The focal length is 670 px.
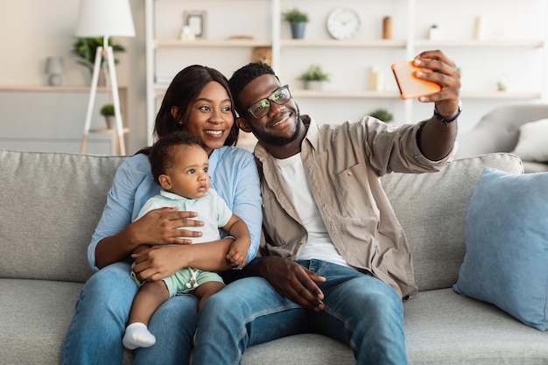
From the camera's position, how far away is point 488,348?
157cm

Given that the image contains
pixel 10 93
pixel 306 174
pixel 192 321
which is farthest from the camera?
pixel 10 93

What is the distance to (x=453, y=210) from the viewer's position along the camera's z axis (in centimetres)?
206

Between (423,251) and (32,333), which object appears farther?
(423,251)

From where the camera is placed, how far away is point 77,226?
2160 mm

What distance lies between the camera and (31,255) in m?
2.17

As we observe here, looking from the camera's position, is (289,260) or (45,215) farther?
(45,215)

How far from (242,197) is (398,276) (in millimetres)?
504

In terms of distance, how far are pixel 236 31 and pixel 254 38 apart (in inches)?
7.2

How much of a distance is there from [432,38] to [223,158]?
4.26 m

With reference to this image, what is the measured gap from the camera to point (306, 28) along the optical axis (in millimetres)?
5984

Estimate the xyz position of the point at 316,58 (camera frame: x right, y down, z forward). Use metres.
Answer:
(0.38, -1.12, 6.01)

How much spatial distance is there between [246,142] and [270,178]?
3.72 m

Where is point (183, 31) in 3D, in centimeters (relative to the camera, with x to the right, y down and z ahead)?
(-80, -133, 587)

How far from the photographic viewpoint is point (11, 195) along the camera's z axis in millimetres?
2207

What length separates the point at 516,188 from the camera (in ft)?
5.84

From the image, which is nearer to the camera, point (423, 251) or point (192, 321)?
point (192, 321)

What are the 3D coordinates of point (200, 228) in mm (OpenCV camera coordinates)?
(-206, 127, 1855)

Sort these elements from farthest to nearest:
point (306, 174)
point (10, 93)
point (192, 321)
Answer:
point (10, 93) > point (306, 174) > point (192, 321)

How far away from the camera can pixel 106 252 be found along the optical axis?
73.4 inches

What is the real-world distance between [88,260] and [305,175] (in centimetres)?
68

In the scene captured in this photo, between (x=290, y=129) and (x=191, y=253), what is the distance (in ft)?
1.60

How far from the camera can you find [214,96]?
2.01m
